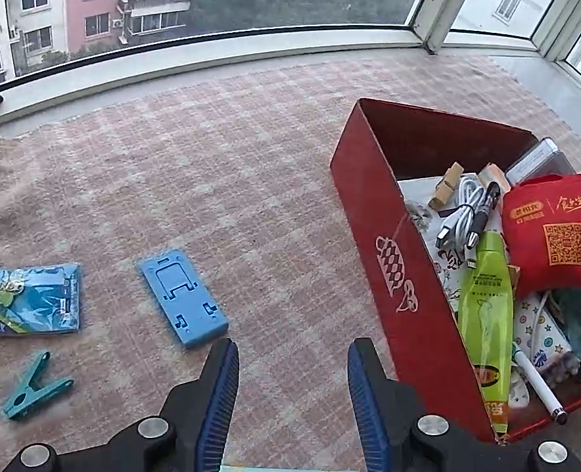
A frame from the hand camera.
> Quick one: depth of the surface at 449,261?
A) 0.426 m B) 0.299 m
B
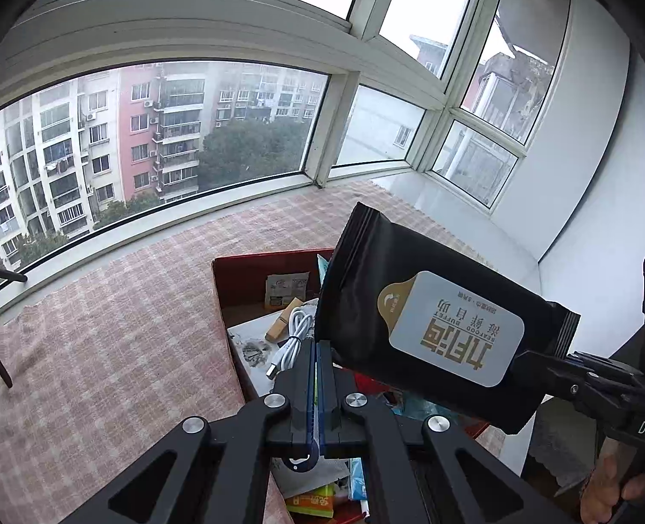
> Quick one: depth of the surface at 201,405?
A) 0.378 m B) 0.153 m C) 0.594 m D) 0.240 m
D
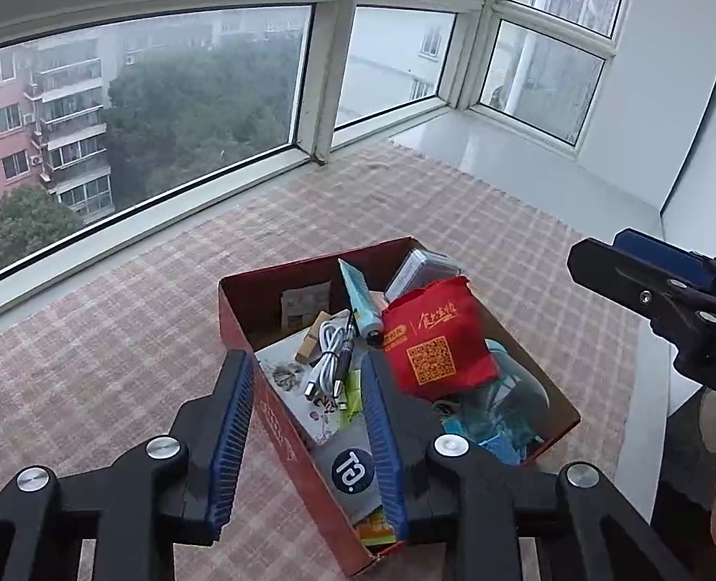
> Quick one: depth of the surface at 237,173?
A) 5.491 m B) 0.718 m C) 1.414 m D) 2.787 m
B
